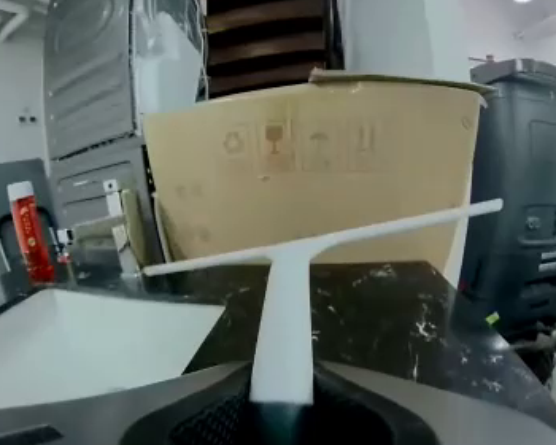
is the point at (296, 199) nearer to camera compared to the point at (159, 196)
(yes/no)
Answer:
Yes
In this picture, how far from the camera is the point at (194, 277)? Tell me briefly.
Answer:
About 349 mm.
What distance separates the point at (482, 283) from the point at (296, 199)? Answer in a sentence.
Answer:
I get 735 mm.
Does the point at (359, 223) or the point at (482, 283) sit farther from the camera? Answer in a sentence.
Answer:
I think the point at (482, 283).
Using depth, how far is the point at (388, 364) from the point at (159, 196)? Tell me briefly.
Answer:
approx 421 mm
Are the camera and the point at (204, 185) less than 560 mm apart? (yes/no)
Answer:
Yes
How far away does the point at (388, 364) sit from the point where this was shot? Tell me briefly.
Answer:
Approximately 171 mm.
Distance from the point at (204, 185) to the point at (359, 223)? Tell me briefly.
Answer:
Somewhere around 246 mm.
